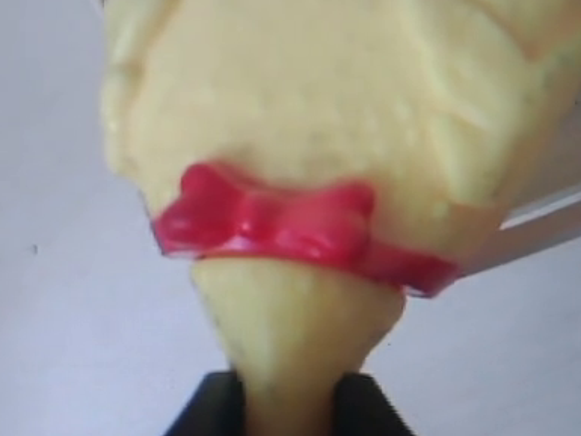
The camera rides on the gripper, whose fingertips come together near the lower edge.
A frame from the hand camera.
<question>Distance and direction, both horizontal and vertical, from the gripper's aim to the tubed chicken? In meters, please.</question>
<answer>0.007 right, 0.055 up</answer>
